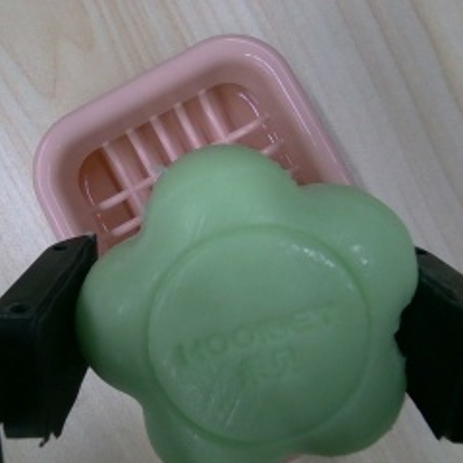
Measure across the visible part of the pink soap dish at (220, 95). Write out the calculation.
Real size: about 8.3 cm
Opposite edges: (34, 179), (307, 102)
Apparent size = sqrt((307 - 34)^2 + (179 - 102)^2) = 284 px
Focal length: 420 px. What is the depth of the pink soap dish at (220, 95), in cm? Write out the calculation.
Distance from the camera = focal length * real size / apparent size = 420 * 8.3 / 284 = 12.3 cm
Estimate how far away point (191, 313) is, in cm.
6.6
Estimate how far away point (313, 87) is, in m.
0.15
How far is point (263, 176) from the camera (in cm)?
6.8
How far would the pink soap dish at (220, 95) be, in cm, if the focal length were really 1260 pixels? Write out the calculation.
Distance from the camera = focal length * real size / apparent size = 1260 * 8.3 / 284 = 36.8 cm
